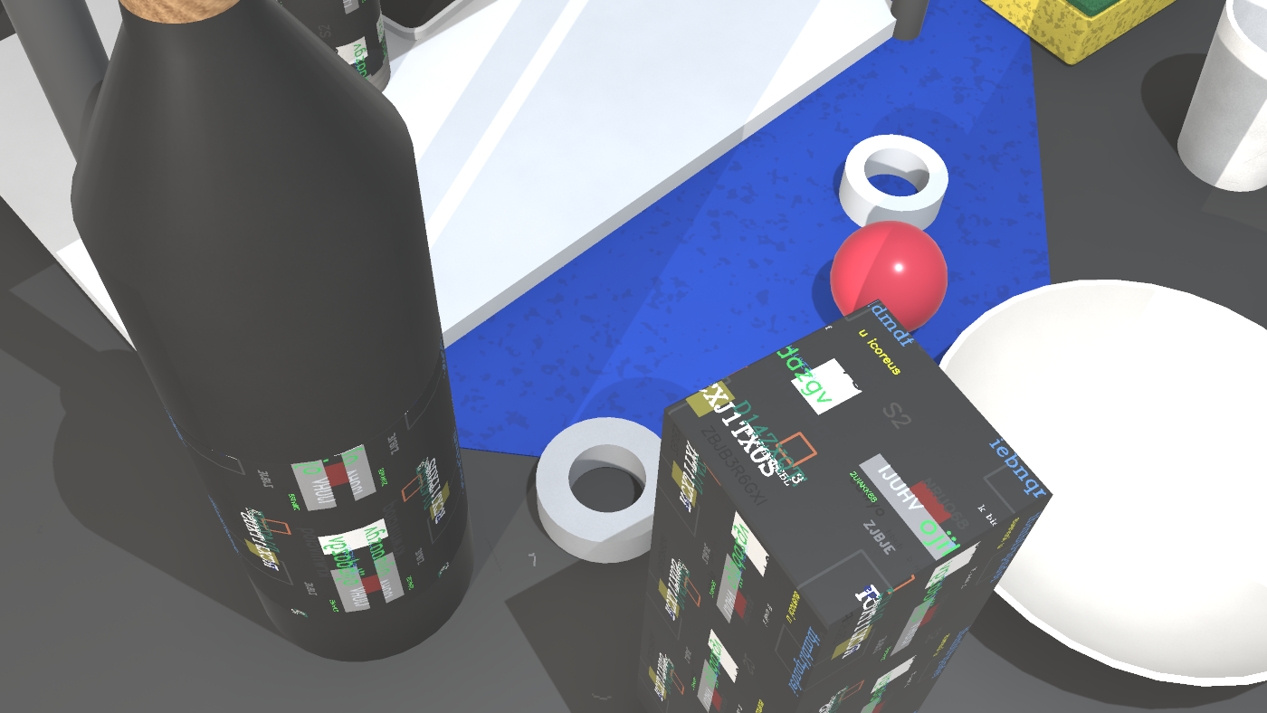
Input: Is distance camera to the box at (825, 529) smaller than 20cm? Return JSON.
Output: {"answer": false}
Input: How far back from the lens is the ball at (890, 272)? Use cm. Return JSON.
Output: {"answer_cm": 56.3}
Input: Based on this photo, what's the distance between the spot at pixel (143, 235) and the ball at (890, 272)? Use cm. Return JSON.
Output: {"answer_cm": 34.1}
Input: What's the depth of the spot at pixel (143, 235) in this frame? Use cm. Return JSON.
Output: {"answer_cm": 31.0}
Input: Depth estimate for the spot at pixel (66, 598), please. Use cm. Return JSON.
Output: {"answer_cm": 51.8}
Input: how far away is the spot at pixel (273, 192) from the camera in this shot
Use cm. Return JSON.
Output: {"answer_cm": 30.6}
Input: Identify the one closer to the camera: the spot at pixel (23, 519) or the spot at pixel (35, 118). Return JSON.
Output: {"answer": "spot at pixel (23, 519)"}
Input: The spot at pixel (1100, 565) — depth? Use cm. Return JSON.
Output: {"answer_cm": 53.5}
